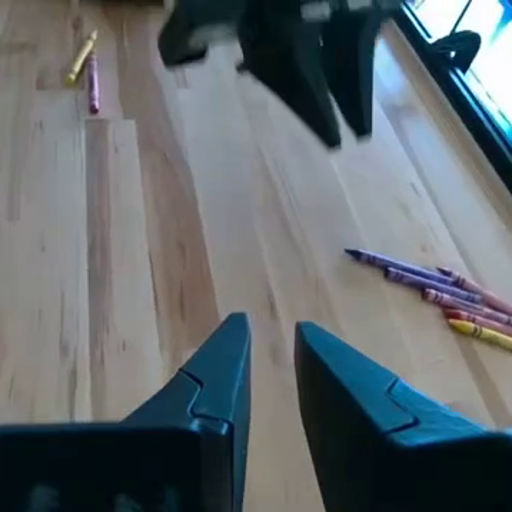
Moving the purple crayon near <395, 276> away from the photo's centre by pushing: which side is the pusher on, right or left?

left

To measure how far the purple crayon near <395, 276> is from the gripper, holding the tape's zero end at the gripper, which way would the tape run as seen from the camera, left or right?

right

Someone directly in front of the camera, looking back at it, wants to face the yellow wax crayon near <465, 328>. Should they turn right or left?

left

